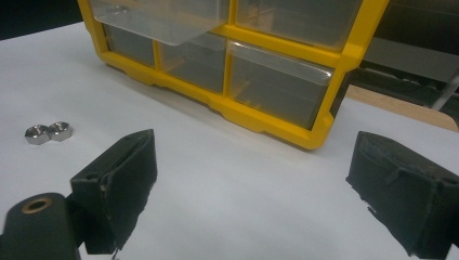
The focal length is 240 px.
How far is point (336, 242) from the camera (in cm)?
20.4
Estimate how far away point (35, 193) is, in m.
0.22
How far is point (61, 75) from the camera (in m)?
0.38
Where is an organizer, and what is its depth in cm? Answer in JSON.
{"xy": [259, 56], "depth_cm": 25.1}
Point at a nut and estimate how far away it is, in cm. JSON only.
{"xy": [37, 138], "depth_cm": 26.1}
